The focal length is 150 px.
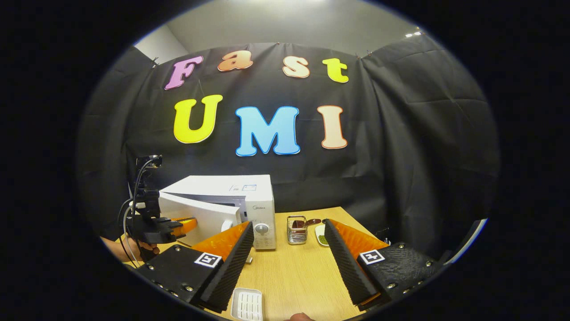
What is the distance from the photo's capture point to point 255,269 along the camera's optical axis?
1.020 ft

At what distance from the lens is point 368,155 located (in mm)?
830

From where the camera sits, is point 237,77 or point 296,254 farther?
point 237,77

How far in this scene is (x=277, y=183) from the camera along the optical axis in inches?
31.03

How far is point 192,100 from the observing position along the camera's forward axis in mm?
654

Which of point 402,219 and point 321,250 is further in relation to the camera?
point 402,219

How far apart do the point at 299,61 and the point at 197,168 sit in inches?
40.12

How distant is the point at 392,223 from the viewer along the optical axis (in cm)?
68.6

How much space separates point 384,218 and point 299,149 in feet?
2.63

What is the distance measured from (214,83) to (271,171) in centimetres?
72.8

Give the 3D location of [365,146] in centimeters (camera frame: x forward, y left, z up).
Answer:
(82.4, -51.3, 12.7)

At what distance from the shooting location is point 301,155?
31.33 inches

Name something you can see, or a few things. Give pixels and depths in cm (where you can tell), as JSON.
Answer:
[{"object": "door", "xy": [198, 218], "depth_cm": 28.6}, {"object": "wooden table", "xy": [294, 272], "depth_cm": 30.8}, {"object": "white microwave oven", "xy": [256, 191], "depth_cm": 44.7}, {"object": "white ridged tray", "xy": [246, 304]}, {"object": "wire basket", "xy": [296, 232]}]

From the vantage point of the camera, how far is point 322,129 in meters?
0.80

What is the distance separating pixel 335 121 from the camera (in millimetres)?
802

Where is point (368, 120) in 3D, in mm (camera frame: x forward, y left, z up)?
(806, -545, 327)

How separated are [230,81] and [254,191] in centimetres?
75.7
